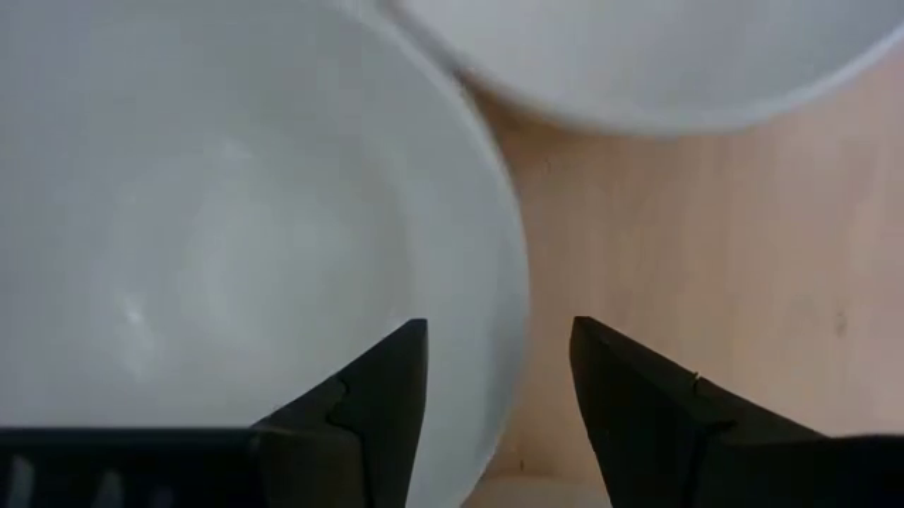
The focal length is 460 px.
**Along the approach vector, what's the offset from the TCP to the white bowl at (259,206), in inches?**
2.3 inches.

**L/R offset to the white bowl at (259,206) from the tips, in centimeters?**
Left by 7.9 centimeters.

